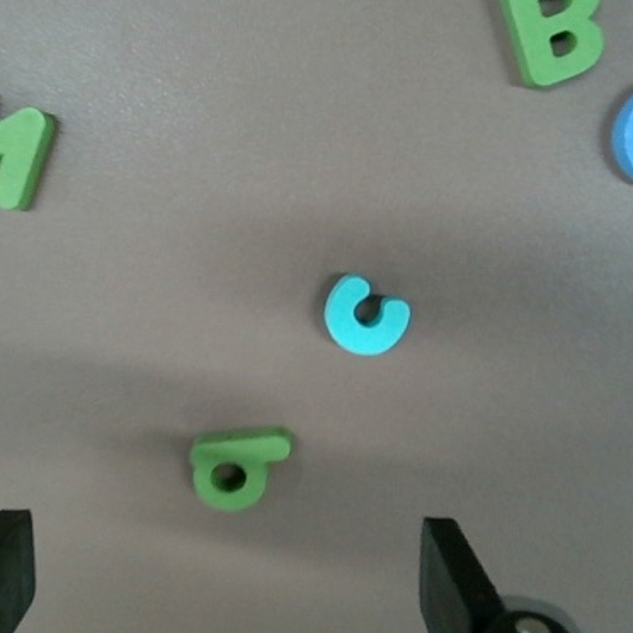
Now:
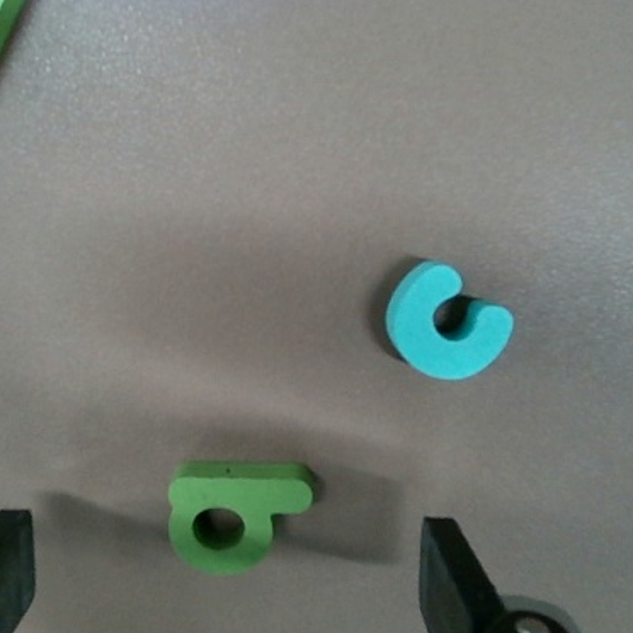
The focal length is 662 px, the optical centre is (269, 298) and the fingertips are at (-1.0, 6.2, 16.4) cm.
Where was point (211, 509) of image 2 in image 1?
[221, 464]
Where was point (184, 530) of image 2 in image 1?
[204, 481]
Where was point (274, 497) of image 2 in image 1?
[264, 451]
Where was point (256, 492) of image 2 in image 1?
[250, 448]
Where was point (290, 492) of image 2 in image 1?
[274, 446]
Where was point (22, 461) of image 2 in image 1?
[88, 444]
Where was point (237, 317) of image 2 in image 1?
[222, 329]
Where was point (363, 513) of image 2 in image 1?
[329, 454]
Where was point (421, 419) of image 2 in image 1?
[359, 385]
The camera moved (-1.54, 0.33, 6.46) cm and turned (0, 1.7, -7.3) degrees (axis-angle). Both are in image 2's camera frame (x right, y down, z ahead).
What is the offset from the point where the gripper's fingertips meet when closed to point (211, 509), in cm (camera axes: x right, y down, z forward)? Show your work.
Match in image 1: (221, 464)
Lens distortion: small
With the camera's turn undone = (221, 464) rotated by (0, -1.7, 7.3) degrees = (180, 456)
Disparity in y = 456 - 509 = -53 px
Pixels from centre = 456 - 298 = 158 px
Depth = (focal length · move down - pixels from centre · move ahead) / disparity = (662 · 0.33 - 158 · 6.46) / (-53) = (218.46 - 1020.68) / (-53) = -802.22 / (-53) = 15.1 cm
Right of the camera = (x - centre x) · depth / focal length = (211 - 269) · 15.1 / 662 = -1.3 cm
Down from the camera = (y - centre y) · depth / focal length = (509 - 298) · 15.1 / 662 = 4.8 cm
From the fingertips = (right, down, depth) - fingertips = (-1.3, 4.8, 15.1) - (-1.0, 6.2, 16.4) = (-0.3, -1.4, -1.3) cm
Between the fingers? maybe
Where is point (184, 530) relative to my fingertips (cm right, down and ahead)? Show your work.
Match in image 1: (204, 481)
Lens distortion: small
With the camera's turn undone = (204, 481) rotated by (0, -1.7, 7.3) degrees = (161, 471)
Disparity in y = 471 - 530 = -59 px
Pixels from centre = 471 - 298 = 173 px
Depth = (focal length · move down - pixels from centre · move ahead) / disparity = (662 · 0.33 - 173 · 6.46) / (-59) = (218.46 - 1117.58) / (-59) = -899.12 / (-59) = 15.2 cm
Right of the camera = (x - centre x) · depth / focal length = (184 - 269) · 15.2 / 662 = -2.0 cm
Down from the camera = (y - centre y) · depth / focal length = (530 - 298) · 15.2 / 662 = 5.3 cm
From the fingertips = (right, down, depth) - fingertips = (-2.0, 5.3, 15.2) - (-1.0, 6.2, 16.4) = (-1.0, -0.9, -1.2) cm
Between the fingers? yes
